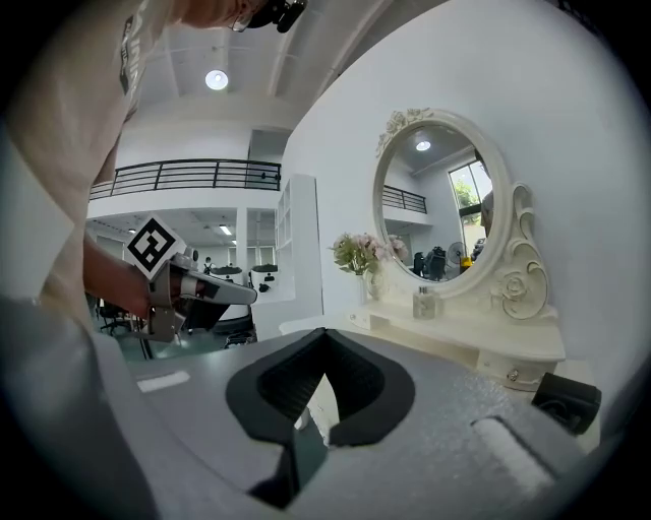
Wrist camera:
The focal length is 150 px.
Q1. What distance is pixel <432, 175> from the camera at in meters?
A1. 0.44 metres

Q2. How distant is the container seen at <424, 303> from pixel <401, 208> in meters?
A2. 0.39 metres

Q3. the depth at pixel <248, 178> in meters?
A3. 3.16 metres

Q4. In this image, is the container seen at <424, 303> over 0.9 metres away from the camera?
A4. no

